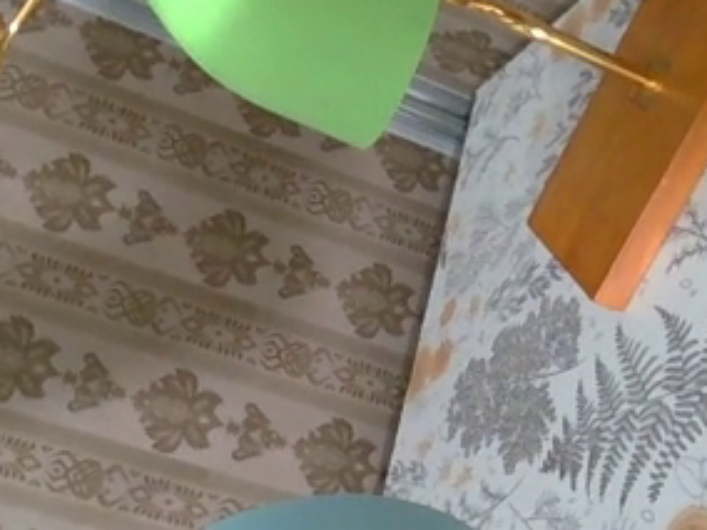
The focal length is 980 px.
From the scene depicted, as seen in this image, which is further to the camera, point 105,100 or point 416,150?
point 416,150

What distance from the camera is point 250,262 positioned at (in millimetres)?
819

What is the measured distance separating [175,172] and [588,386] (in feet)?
1.425

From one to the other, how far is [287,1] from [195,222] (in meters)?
0.476

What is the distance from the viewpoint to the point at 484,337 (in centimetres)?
65.3

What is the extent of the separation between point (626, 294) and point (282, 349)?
1.228 feet

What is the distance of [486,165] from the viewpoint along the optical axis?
75.9 centimetres

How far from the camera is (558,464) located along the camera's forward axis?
1.667 feet

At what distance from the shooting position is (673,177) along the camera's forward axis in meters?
0.477

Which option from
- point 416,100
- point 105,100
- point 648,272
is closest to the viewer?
point 648,272

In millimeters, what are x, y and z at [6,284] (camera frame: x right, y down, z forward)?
(-270, 16, 746)

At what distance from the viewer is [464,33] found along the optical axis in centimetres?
79.9

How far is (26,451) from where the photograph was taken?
0.722m

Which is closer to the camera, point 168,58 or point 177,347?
point 177,347

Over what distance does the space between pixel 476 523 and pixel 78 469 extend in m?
0.327

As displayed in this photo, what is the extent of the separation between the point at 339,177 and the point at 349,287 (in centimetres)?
9.9

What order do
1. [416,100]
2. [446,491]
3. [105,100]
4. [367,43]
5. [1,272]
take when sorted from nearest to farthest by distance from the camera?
[367,43]
[446,491]
[1,272]
[105,100]
[416,100]

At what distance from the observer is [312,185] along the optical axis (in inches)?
33.66

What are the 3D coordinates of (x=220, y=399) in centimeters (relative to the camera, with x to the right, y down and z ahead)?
(-10.9, 10.9, 78.3)

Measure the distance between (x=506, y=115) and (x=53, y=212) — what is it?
36.3cm

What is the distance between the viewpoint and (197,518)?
753mm

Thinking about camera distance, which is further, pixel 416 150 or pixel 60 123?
pixel 416 150

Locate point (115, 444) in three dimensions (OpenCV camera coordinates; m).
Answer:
(-0.186, 0.140, 0.745)
